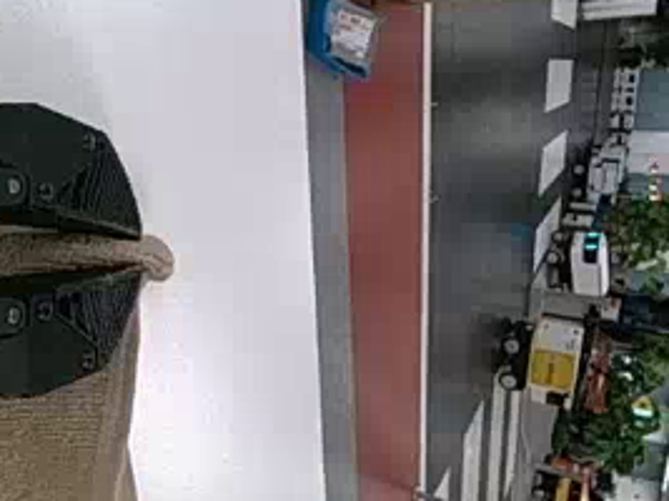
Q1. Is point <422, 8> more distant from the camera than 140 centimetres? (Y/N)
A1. Y

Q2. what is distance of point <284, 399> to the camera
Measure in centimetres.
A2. Point <284, 399> sits about 35.7 centimetres away.

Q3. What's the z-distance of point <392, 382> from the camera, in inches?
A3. Its depth is about 114.4 inches.

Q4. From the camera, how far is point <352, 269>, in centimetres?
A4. Its depth is about 231.6 centimetres.

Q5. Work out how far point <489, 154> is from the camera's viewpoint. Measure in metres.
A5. Its depth is about 4.151 metres.

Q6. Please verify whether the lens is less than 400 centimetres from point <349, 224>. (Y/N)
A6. Y

